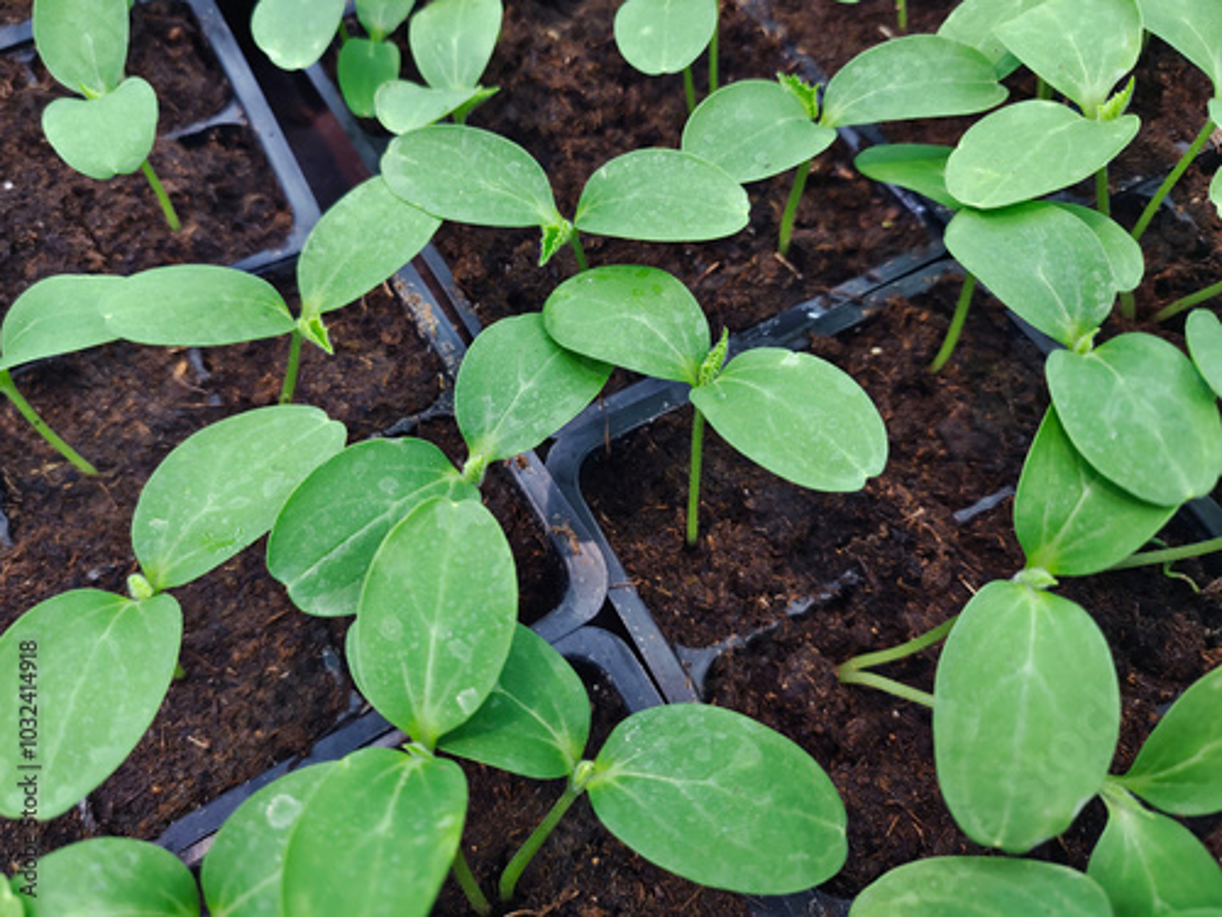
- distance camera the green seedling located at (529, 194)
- 28 centimeters
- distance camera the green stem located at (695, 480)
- 28 centimeters
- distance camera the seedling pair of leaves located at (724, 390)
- 25 centimeters
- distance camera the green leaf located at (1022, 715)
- 22 centimeters
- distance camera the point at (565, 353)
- 26 centimeters
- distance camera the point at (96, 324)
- 27 centimeters
